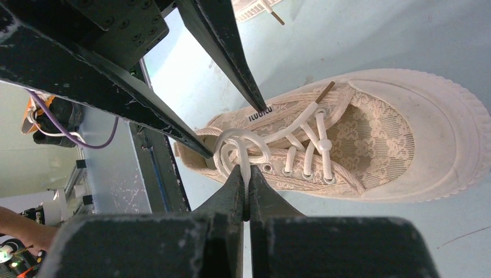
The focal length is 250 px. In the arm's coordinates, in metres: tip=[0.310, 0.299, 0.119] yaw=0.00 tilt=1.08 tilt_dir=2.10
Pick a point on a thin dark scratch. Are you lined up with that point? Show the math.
Thin dark scratch: pixel (440, 246)
Where the gripper would land, going straight down: (294, 162)
Error right in the picture ~ 0.081 m
Error up in the picture ~ -0.060 m
Picture right, in the arm's axes = (cos(yaw), sin(yaw)) = (cos(0.00), sin(0.00)) = (1.000, 0.000)
Picture up, in the arm's axes = (-sin(yaw), cos(yaw)) = (0.000, 1.000)
Move = error right * picture right + error up * picture up = 0.081 * (1.000, 0.000) + (-0.060) * (0.000, 1.000) = (0.081, -0.060) m
Target = tip + move = (0.310, 0.299) + (0.081, -0.060) = (0.391, 0.239) m
Length of the move = sqrt(0.081**2 + (-0.060)**2) = 0.101 m
Lined up (within 0.02 m)? 0.101 >= 0.02, so no
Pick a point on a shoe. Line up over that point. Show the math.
Shoe: pixel (401, 150)
Where the gripper would land, going straight down: (294, 162)
Error right in the picture ~ 0.068 m
Error up in the picture ~ 0.010 m
Picture right, in the arm's axes = (cos(yaw), sin(yaw)) = (cos(0.00), sin(0.00)) = (1.000, 0.000)
Picture up, in the arm's axes = (-sin(yaw), cos(yaw)) = (0.000, 1.000)
Move = error right * picture right + error up * picture up = 0.068 * (1.000, 0.000) + 0.010 * (0.000, 1.000) = (0.068, 0.010) m
Target = tip + move = (0.310, 0.299) + (0.068, 0.010) = (0.378, 0.309) m
Length of the move = sqrt(0.068**2 + 0.010**2) = 0.069 m
Lined up before the move (within 0.02 m)? 0.069 >= 0.02, so no
